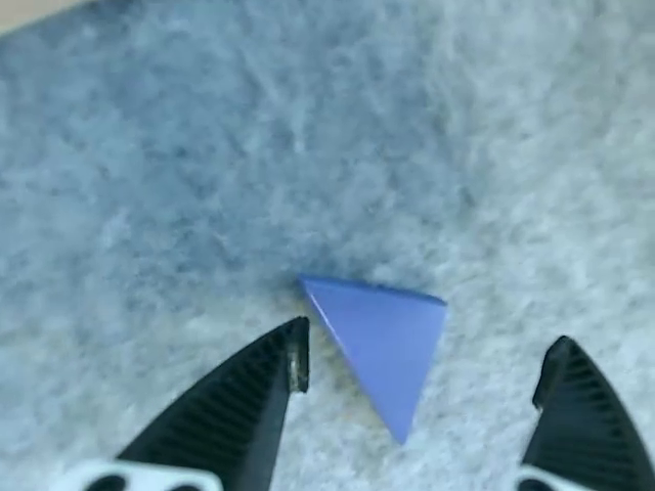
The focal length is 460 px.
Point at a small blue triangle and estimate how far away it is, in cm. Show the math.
Pixel: (384, 342)
Opposite edges: (347, 362), (445, 304)
Span in pixels = √((445 − 347)² + (362 − 304)²) = 114 px
Real span ≈ 3.4 cm
Distance from the camera = focal length × real span ÷ span in pixels = 460 × 3.4 ÷ 114 = 13.7 cm
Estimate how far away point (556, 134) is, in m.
0.156
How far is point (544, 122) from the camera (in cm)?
15.3
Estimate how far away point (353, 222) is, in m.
0.136
